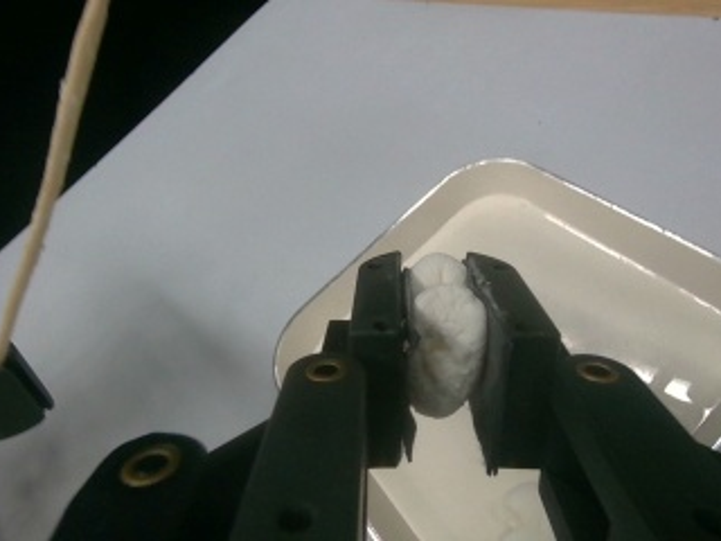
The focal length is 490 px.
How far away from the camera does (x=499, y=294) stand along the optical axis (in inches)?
3.40

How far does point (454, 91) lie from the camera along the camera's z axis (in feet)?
0.990

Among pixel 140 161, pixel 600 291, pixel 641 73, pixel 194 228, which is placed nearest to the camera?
pixel 600 291

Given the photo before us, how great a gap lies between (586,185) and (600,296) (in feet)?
0.200

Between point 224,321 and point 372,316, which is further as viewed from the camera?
point 224,321

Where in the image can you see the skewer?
(48, 192)

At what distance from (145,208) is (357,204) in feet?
0.609

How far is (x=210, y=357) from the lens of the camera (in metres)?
0.264

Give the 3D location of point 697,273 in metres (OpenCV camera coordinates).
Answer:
(0.122, 0.001, 0.171)

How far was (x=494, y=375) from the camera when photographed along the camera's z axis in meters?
0.080

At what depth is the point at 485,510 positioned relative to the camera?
16.7 cm

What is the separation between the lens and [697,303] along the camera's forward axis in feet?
0.568

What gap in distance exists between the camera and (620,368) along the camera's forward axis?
72mm

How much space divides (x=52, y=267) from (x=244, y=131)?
0.179m

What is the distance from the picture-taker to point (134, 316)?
0.310 m

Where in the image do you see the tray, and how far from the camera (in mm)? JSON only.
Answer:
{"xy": [629, 305], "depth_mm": 184}

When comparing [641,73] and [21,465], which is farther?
[21,465]

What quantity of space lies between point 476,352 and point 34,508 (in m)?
0.276

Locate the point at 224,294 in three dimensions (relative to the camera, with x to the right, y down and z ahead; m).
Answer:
(-0.078, 0.014, 0.286)
